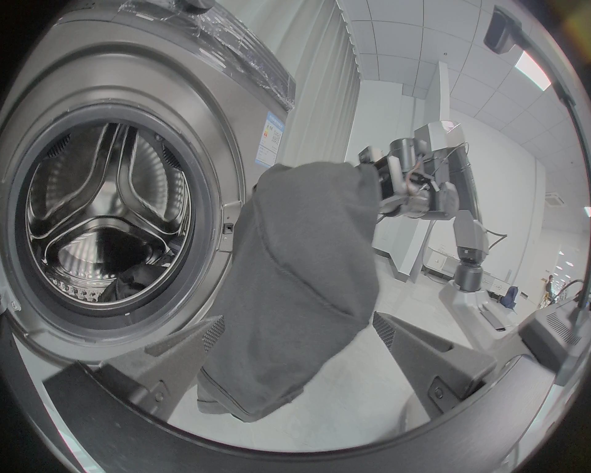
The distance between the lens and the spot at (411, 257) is 1498 millimetres.
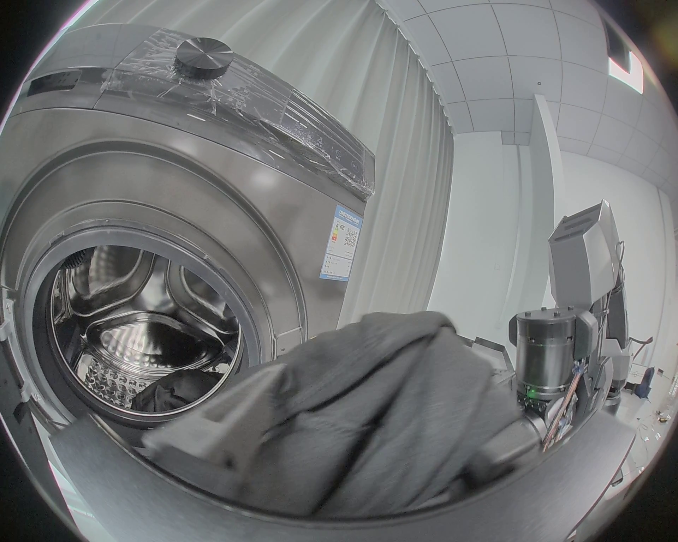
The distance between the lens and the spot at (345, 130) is 239 millimetres.
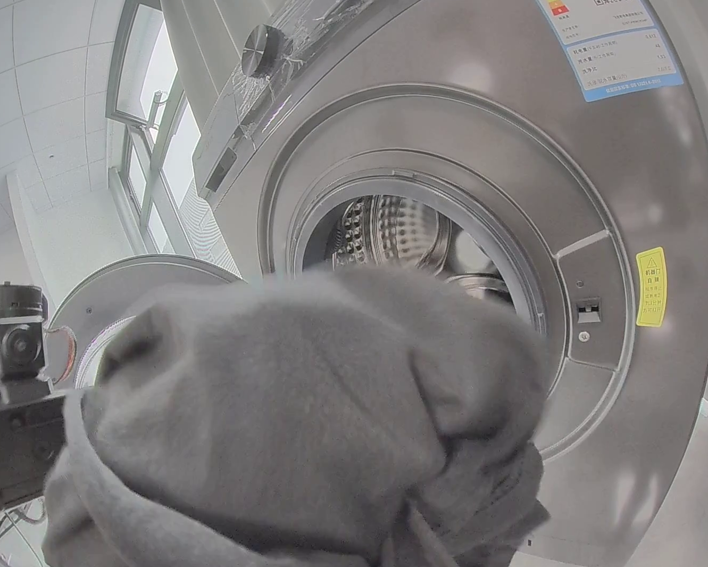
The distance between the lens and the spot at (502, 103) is 153 millimetres.
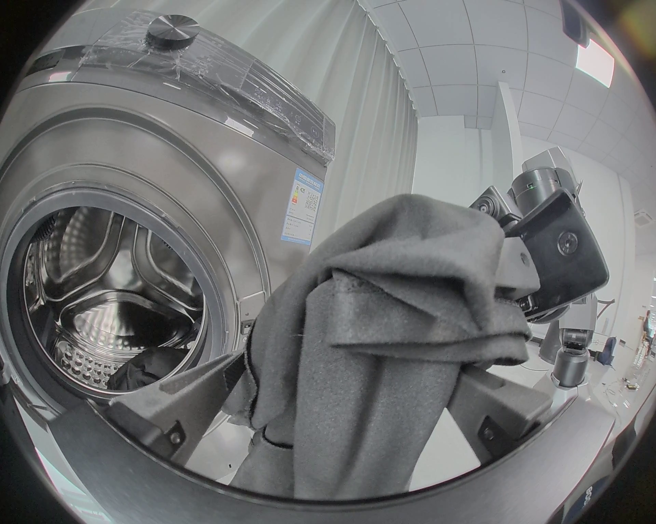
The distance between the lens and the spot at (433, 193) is 2138 millimetres.
